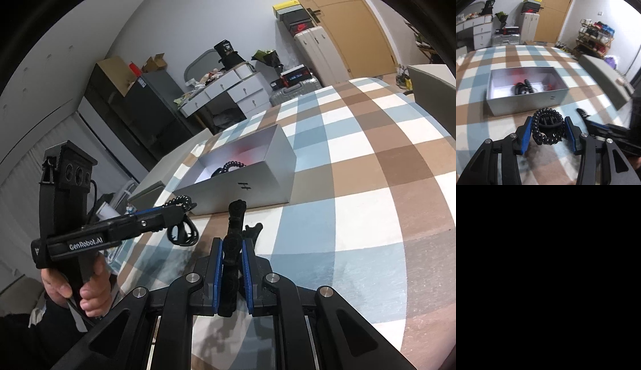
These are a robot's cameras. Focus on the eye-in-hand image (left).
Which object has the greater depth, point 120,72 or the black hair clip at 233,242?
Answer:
Point 120,72 is deeper.
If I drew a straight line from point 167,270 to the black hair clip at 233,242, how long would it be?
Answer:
approx 7 inches
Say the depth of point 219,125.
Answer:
79 inches from the camera.
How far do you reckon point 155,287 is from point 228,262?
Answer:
I'd say 8 inches.
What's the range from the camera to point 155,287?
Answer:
9 inches.
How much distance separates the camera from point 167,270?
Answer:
I'd say 10 inches.
